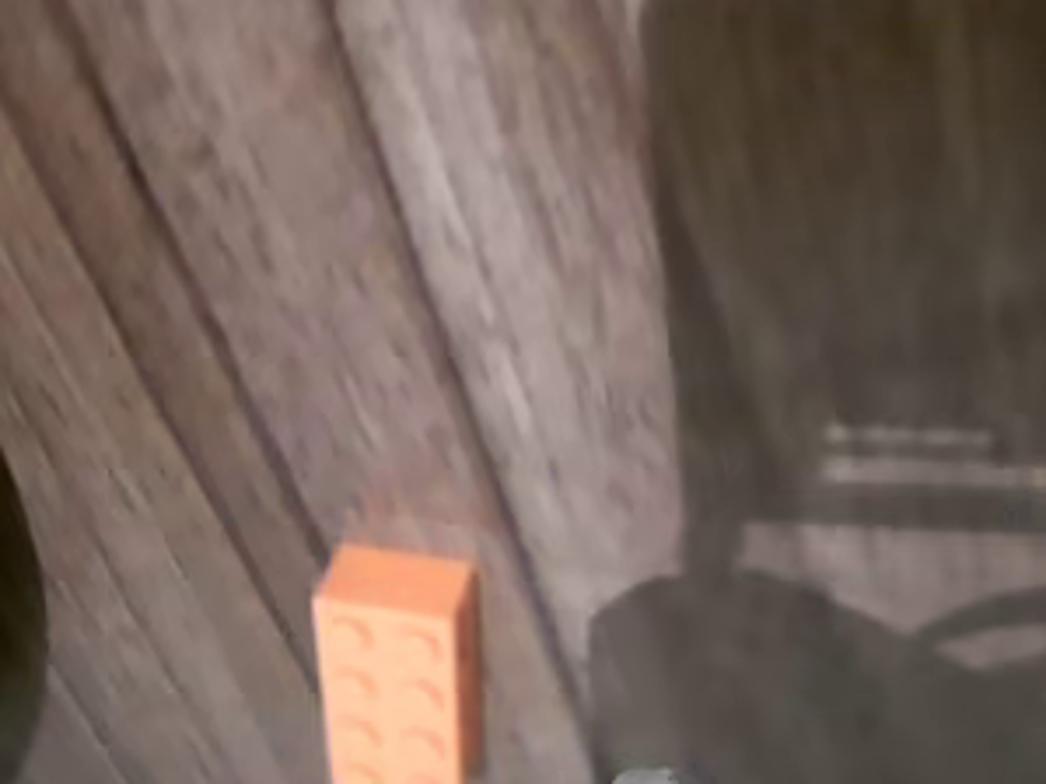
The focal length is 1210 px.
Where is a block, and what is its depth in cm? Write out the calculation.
Position in the image: (397, 670)
Endpoints: (320, 680), (477, 680)
Apparent span = 477 - 320 = 157 px
Real span ≈ 2.0 cm
Depth = focal length · real span / apparent span = 1210 · 2.0 / 157 = 15.4 cm
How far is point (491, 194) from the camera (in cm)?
13.0
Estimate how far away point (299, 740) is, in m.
0.185
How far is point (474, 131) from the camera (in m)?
0.128
